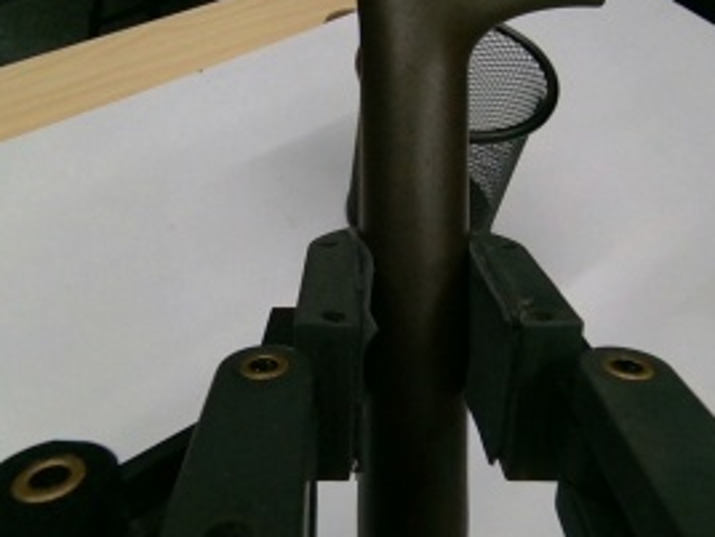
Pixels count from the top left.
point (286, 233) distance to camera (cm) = 31.9
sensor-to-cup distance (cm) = 28.0
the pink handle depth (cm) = no pink handle in this image
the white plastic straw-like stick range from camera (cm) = not visible
